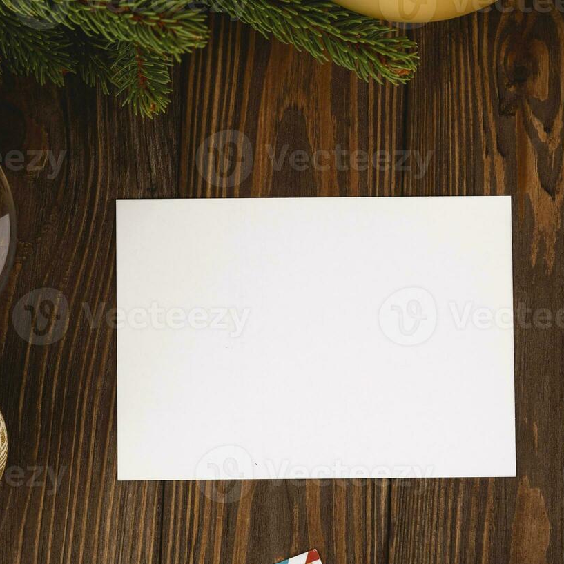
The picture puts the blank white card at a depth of 36.3 centimetres.
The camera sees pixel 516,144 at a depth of 36.5 centimetres.
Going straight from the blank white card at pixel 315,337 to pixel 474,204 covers 7.9 centimetres.
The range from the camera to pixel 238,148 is 36.4 centimetres.
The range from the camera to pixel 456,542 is 36.5 centimetres.
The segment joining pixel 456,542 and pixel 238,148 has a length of 17.3 centimetres.
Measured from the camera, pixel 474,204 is 36.3 centimetres away.
